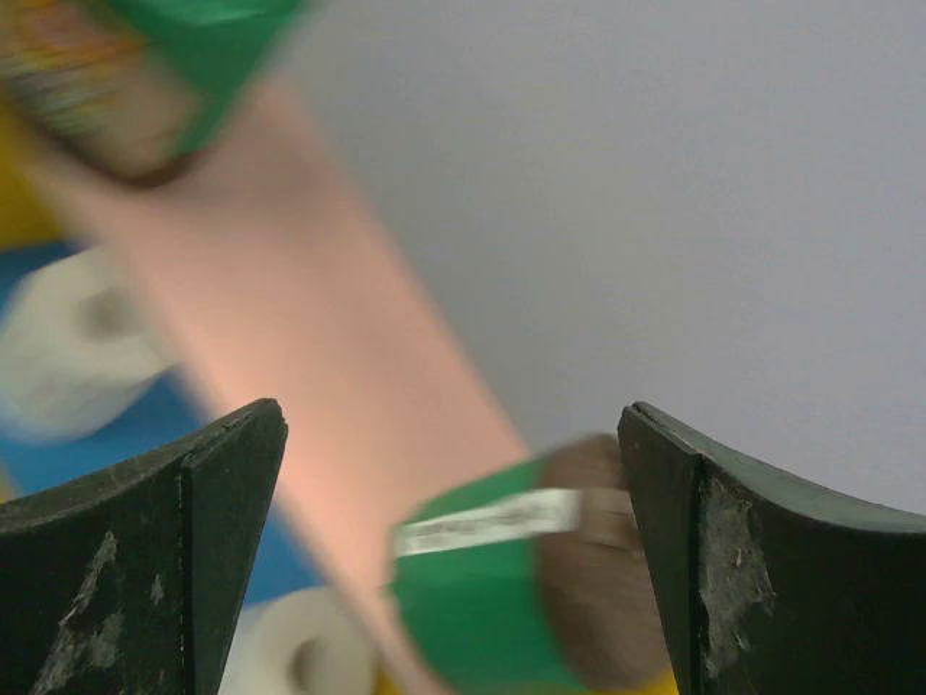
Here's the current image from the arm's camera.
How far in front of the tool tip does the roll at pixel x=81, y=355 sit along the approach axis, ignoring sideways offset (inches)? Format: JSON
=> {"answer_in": 6.1}
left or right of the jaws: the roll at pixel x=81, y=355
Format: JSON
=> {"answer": "left"}
